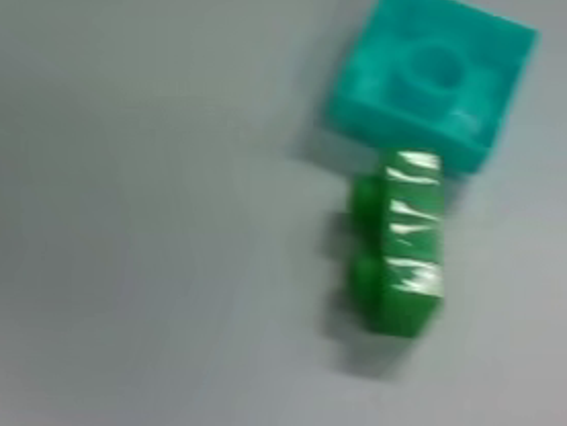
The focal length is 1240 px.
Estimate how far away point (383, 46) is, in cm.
24.6
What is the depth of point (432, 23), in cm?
25.0
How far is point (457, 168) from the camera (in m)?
0.236
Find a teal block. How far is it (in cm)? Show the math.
Position in the image: (432, 68)
Endpoints: (355, 49), (507, 109)
Apparent size = √((507 - 355)² + (109 - 49)²) = 163 px
Real size ≈ 3.1 cm
Distance from the camera = focal length × real size / apparent size = 1240 × 3.1 / 163 = 23.6 cm
